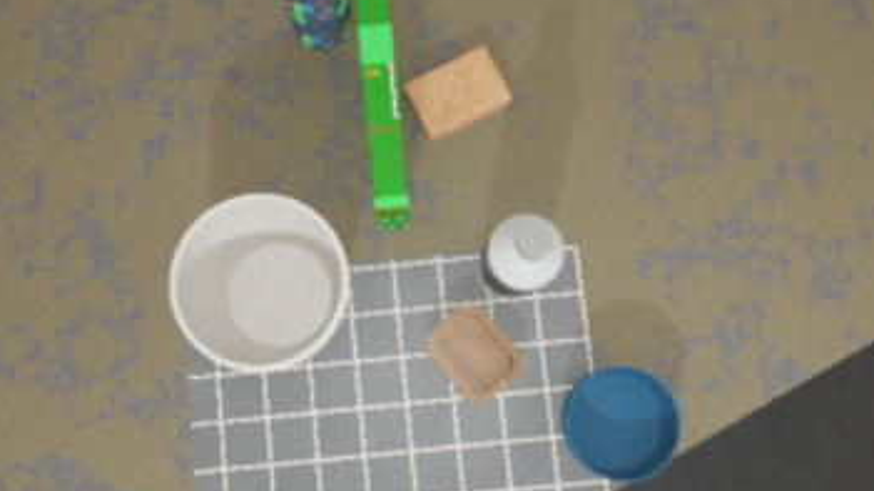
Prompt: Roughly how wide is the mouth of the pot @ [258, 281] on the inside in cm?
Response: 15.2

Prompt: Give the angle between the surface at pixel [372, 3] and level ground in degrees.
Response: 0

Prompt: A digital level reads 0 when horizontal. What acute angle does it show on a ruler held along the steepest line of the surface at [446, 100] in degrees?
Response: 0

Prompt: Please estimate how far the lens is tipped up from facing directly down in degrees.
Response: 11

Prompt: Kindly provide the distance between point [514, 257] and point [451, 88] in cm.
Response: 22.9

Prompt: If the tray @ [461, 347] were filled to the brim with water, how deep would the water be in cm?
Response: 1.4

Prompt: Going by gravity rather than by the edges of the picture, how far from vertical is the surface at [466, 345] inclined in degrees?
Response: 90

